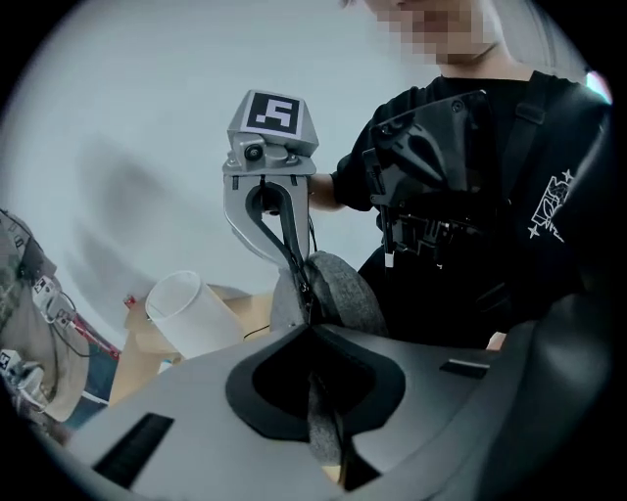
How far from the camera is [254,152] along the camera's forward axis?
0.111m

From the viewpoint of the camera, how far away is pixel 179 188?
1.178 ft

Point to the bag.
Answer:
[345,289]

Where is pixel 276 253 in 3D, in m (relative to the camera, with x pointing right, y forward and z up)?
(-0.030, 0.121, -0.003)

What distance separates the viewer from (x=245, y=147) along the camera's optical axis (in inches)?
4.10

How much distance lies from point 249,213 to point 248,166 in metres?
0.045

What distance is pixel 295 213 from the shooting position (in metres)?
0.135

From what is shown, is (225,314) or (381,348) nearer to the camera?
(381,348)

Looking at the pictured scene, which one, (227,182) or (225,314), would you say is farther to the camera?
(225,314)

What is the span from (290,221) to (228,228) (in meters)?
0.448

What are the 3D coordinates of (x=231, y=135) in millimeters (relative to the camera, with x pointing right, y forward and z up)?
(-72, 102, 102)

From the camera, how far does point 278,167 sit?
13.2 cm

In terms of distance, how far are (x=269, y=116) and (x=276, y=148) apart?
0.031 m

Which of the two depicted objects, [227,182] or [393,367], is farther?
[227,182]

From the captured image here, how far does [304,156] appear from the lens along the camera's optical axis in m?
0.146

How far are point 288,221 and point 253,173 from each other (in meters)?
0.057

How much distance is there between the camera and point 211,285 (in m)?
0.524

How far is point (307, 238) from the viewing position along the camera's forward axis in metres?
0.134
